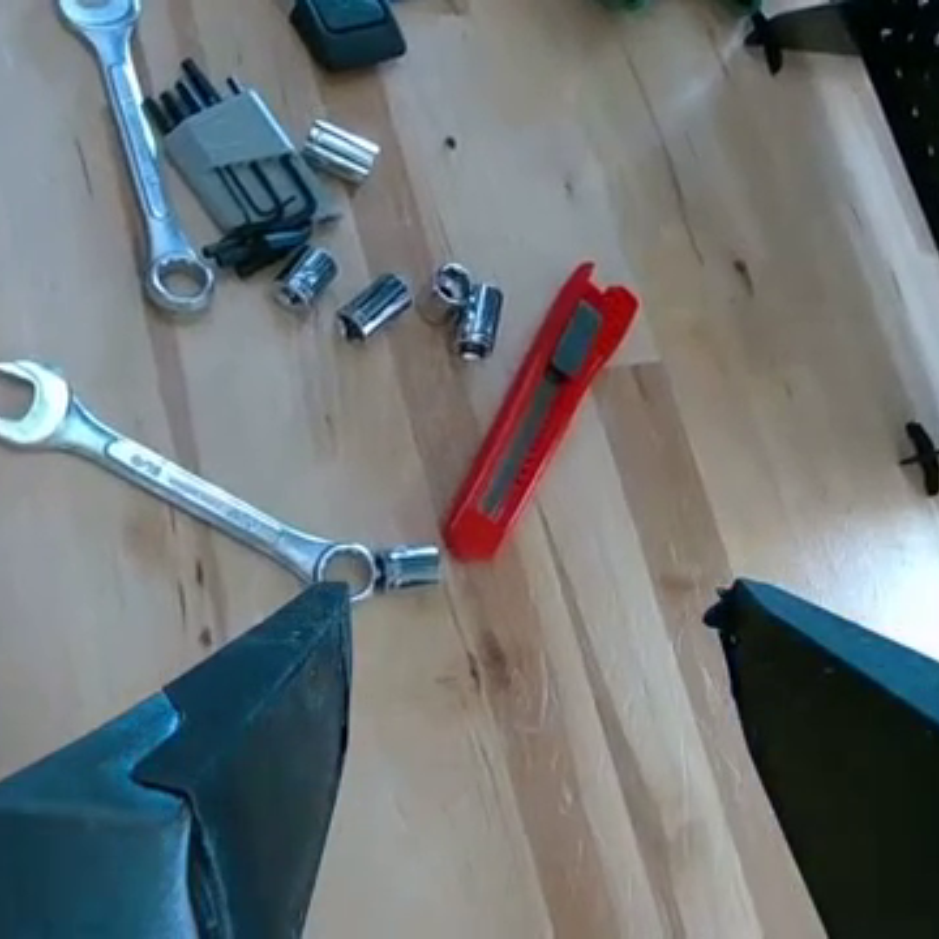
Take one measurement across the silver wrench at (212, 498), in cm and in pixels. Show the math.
Actual size ≈ 13.0 cm
Edges: (31, 408), (385, 585)
Size in the image = √((385 − 31)² + (585 − 408)²) = 396 px
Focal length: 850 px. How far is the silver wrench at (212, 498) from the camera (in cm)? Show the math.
Depth = focal length × actual size ÷ size in the image = 850 × 13.0 ÷ 396 = 27.9 cm
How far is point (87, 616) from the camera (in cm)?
26.1
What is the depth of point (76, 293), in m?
0.29
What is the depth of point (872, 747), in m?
0.07
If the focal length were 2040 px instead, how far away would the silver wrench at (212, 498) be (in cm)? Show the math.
Depth = focal length × actual size ÷ size in the image = 2040 × 13.0 ÷ 396 = 67.0 cm
